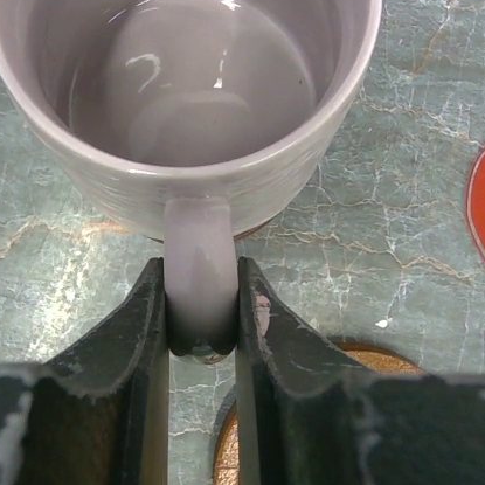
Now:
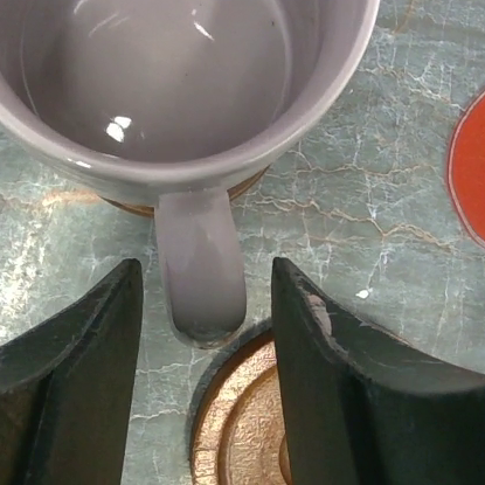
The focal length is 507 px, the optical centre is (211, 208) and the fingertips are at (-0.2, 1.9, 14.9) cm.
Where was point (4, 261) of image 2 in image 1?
[46, 284]
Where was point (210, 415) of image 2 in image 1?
[232, 435]
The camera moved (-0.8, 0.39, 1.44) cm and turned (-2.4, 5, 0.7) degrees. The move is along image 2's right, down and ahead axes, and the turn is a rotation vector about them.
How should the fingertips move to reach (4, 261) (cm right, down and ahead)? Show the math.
Same point in image 1: (46, 284)
Lens distortion: small
Without the rotation = (46, 284) rotated by (2.4, -5, -0.7) degrees = (-3, 267)
Shift in x = -3 - 4 = -7 px, too small to triangulate
Depth by eye ≈ 18.6 cm
Right of the camera = (x - centre x) * depth / focal length = (4 - 211) * 18.6 / 507 = -7.6 cm
Down from the camera = (y - centre y) * depth / focal length = (261 - 208) * 18.6 / 507 = 1.9 cm
Offset = (right, down, depth) - fingertips = (-7.6, 1.9, 18.6) - (-0.2, 1.9, 14.9) = (-7.4, 0.0, 3.7) cm
Between the fingers? no
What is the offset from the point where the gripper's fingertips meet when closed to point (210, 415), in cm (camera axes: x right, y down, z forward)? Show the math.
Same point in image 1: (232, 435)
Lens distortion: small
Without the rotation = (232, 435) rotated by (2.4, -5, -0.7) degrees = (190, 410)
Shift in x = 190 - 210 = -20 px
Pixels from centre = 190 - 211 = -21 px
Depth = (focal length * move right - pixels from centre * move ahead) / shift = (507 * (-0.8) - (-21) * 1.44) / (-20) = (-405.6 - (-30.24)) / (-20) = -375.36 / (-20) = 18.8 cm
Right of the camera = (x - centre x) * depth / focal length = (210 - 211) * 18.8 / 507 = 0.0 cm
Down from the camera = (y - centre y) * depth / focal length = (415 - 208) * 18.8 / 507 = 7.7 cm
Offset = (right, down, depth) - fingertips = (0.0, 7.7, 18.8) - (-0.2, 1.9, 14.9) = (0.2, 5.8, 3.9) cm
Between the fingers? no
